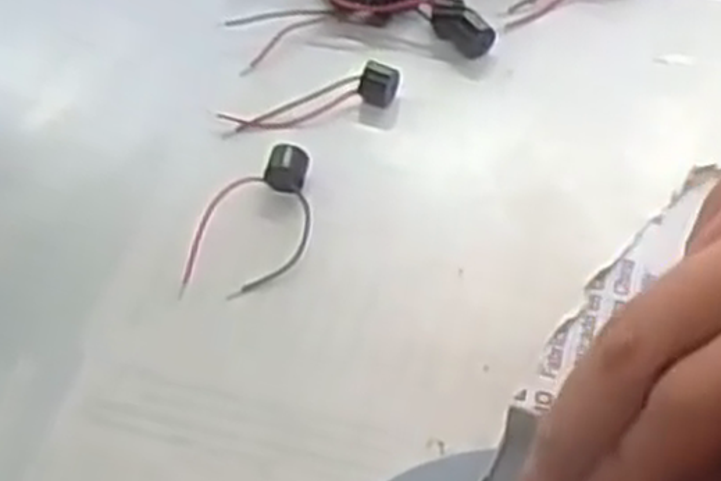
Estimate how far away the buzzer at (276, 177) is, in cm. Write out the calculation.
Edge pixels: (278, 143), (240, 294)
Actual size ≈ 4.5 cm
Size in pixels = √((278 − 240)² + (294 − 143)²) = 156 px
Focal length ≈ 1110 px
Distance = focal length × actual size / size in pixels = 1110 × 4.5 / 156 = 32.0 cm
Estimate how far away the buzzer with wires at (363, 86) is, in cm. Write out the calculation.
Edge pixels: (234, 131), (400, 74)
Actual size ≈ 5.5 cm
Size in pixels = √((400 − 234)² + (131 − 74)²) = 176 px
Distance = focal length × actual size / size in pixels = 1110 × 5.5 / 176 = 34.7 cm
